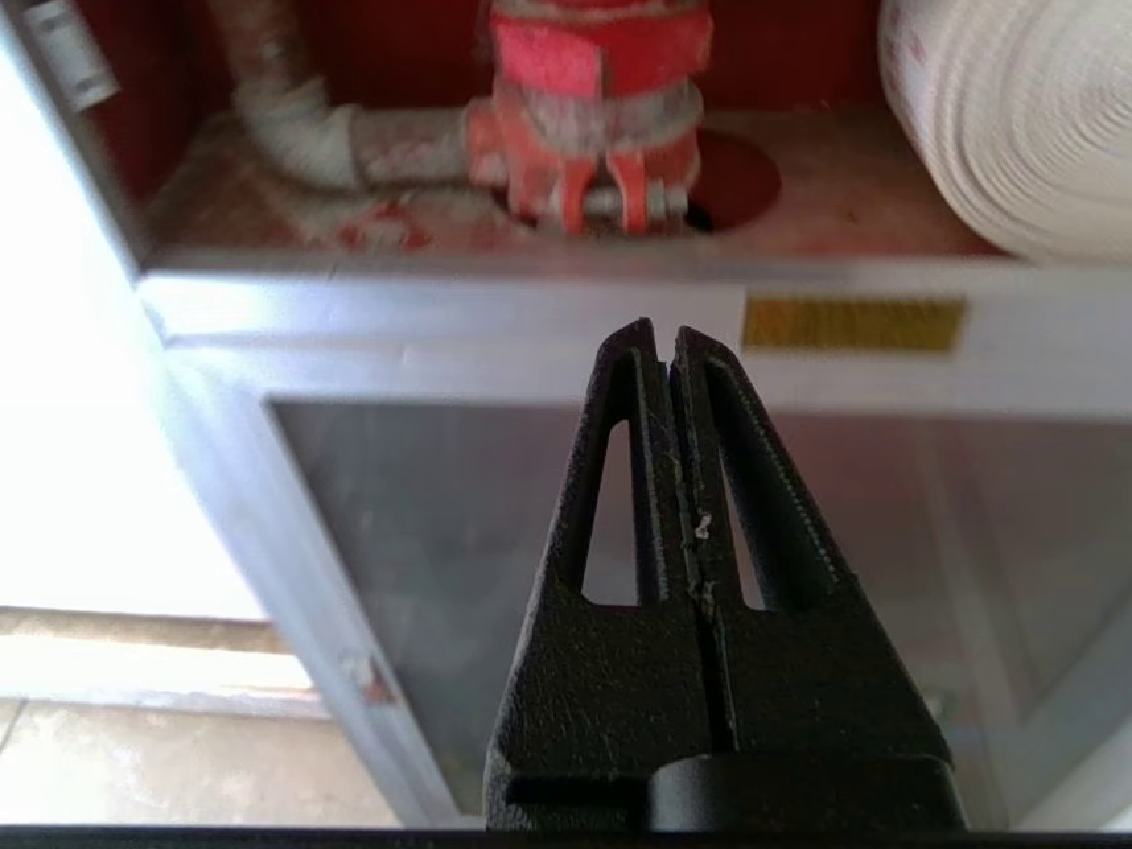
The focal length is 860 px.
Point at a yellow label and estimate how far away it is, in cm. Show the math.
Location: (791, 322)
Edge pixels: (744, 324), (960, 326)
Span in pixels = sqrt((960 - 744)^2 + (326 - 324)^2) = 216 px
True span ≈ 8.7 cm
Distance = focal length * true span / span in pixels = 860 * 8.7 / 216 = 34.6 cm
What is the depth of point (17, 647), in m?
1.114
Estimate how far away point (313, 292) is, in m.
0.364
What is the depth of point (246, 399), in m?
0.420
